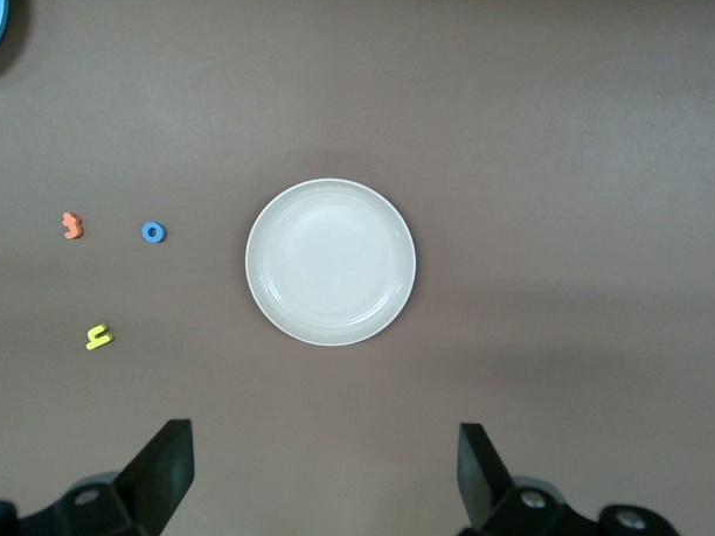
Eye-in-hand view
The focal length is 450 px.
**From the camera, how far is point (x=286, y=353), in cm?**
57.3

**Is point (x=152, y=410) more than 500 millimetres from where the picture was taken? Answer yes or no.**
Yes

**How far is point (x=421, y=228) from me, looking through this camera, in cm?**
54.1

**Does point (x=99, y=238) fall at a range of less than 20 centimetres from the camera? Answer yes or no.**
No

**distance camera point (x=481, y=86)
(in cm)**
51.1

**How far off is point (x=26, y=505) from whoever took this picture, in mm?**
625

